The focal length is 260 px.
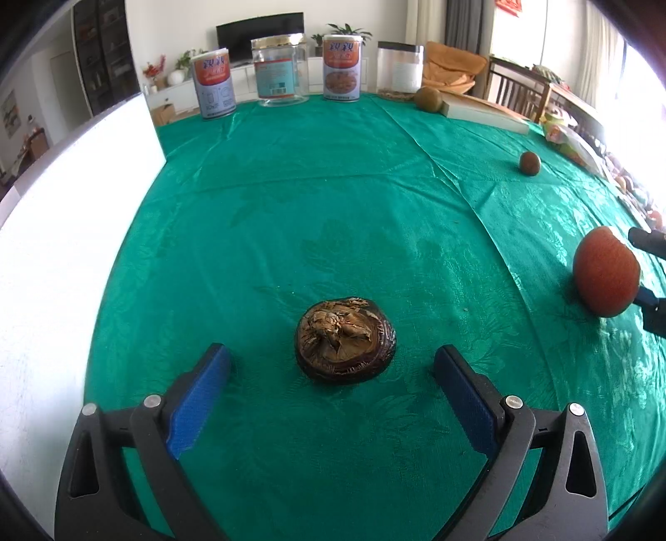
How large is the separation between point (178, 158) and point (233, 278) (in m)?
0.219

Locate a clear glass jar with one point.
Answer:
(280, 71)

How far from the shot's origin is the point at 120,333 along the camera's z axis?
117mm

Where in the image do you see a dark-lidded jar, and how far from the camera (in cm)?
(401, 67), 31.7 cm

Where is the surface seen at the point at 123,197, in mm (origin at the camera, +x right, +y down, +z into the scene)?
(-184, -69, 165)

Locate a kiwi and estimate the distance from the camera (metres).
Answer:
(429,99), 0.316 metres

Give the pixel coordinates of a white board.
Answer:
(63, 271)

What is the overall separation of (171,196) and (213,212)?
65mm

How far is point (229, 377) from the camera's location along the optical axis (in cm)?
10.5

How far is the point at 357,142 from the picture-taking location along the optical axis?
24.5 centimetres

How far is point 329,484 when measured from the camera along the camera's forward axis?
79 mm

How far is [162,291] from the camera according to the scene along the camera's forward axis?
5.33 inches

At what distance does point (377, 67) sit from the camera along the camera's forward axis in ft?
1.198

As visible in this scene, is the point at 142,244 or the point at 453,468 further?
the point at 142,244

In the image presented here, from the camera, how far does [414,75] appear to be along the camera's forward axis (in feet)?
1.066

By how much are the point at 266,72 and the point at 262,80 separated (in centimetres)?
1.7

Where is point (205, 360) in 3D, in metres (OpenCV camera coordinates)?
(-0.051, 0.035, 0.093)

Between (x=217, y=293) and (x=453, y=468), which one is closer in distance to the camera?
(x=453, y=468)

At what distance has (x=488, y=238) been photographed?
0.159m

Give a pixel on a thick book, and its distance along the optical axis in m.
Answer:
[485,113], 0.318 m

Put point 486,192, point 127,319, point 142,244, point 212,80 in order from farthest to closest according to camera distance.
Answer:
1. point 212,80
2. point 486,192
3. point 142,244
4. point 127,319

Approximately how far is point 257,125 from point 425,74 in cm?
200.8

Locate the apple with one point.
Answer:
(606, 273)
